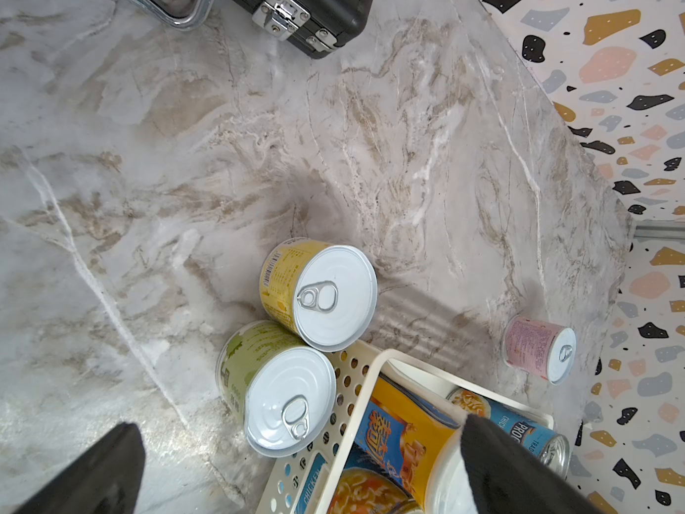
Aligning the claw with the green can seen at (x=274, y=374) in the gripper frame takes 1.9 centimetres left and 8.4 centimetres down.
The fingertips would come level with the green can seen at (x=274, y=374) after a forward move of 10.3 centimetres.
